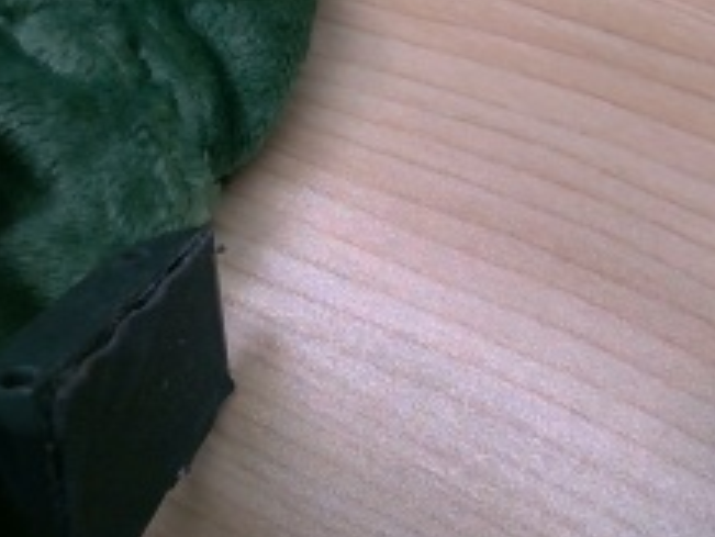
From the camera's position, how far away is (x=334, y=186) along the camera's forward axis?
113 millimetres

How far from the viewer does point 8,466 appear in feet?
0.21

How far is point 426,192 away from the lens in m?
0.11

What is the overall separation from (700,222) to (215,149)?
73mm

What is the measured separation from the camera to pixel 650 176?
106 mm

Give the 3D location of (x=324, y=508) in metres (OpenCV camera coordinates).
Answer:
(-0.004, 0.030, 0.093)

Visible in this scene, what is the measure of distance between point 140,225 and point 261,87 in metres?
0.03

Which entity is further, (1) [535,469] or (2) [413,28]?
(2) [413,28]

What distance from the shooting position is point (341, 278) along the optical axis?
0.11 m

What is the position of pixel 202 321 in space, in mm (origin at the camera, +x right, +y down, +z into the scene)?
(-17, 6, 86)

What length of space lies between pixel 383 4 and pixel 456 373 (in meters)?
0.07

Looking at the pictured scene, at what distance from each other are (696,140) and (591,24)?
2.9 centimetres

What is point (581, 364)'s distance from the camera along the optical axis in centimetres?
9.6

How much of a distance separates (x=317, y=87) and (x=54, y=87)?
0.04 m

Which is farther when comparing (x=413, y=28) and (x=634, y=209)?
(x=413, y=28)

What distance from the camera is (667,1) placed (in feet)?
0.40

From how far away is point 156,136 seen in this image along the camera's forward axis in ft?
0.34

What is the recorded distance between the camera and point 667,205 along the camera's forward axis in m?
0.10

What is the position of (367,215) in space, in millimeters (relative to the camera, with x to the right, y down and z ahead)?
(2, -8, 110)

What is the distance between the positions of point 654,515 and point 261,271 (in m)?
0.06

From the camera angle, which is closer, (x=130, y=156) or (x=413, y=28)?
(x=130, y=156)
